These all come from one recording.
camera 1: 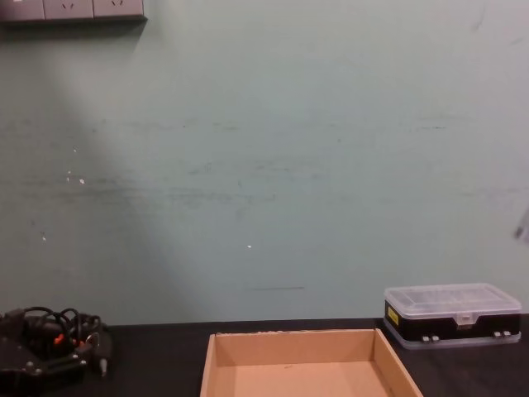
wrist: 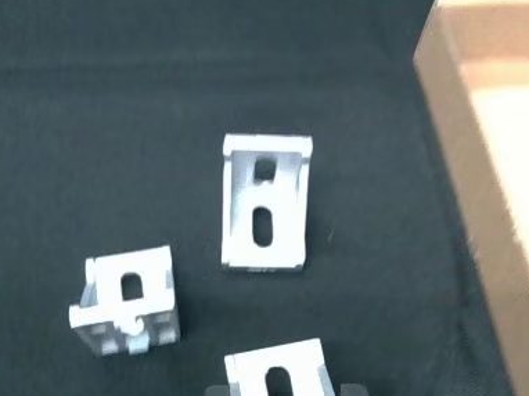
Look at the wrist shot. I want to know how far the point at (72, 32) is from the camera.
29.6 centimetres.
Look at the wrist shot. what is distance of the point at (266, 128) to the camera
27.4 centimetres.
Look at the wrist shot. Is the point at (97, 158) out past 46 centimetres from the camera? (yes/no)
No.
